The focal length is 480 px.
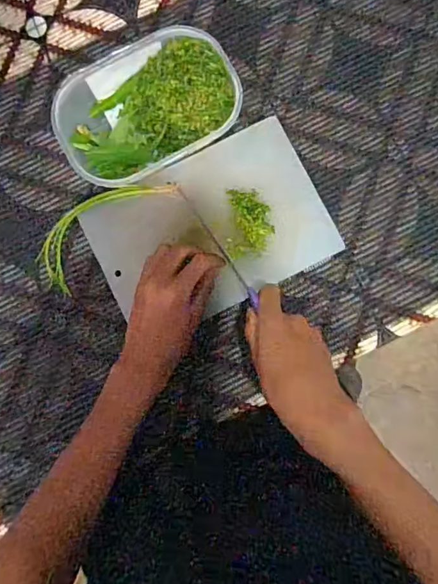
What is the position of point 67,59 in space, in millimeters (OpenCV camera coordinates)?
(-179, -274, 530)

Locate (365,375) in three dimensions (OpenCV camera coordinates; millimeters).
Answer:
(429, 235, 1454)

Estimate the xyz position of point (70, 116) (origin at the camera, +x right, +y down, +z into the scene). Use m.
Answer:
(-0.165, -0.196, 0.507)

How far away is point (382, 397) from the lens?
4.767ft

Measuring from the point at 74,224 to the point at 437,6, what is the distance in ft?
1.60

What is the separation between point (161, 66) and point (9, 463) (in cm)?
45.3

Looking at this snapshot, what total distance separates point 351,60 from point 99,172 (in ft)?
1.04

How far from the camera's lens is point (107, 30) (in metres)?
0.53

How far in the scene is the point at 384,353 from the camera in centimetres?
145.4

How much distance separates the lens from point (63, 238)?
1.710ft

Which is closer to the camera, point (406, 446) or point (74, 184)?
point (74, 184)

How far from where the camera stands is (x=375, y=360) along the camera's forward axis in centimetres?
145.5

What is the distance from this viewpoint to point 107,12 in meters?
0.53

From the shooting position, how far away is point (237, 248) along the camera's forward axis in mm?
517

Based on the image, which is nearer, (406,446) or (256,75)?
(256,75)

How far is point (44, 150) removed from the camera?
0.53 m

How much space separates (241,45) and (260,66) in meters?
0.03

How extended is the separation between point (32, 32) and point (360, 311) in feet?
1.62

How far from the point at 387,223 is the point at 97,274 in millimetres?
326

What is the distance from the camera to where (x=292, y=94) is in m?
0.53

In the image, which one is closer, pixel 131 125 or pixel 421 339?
pixel 131 125
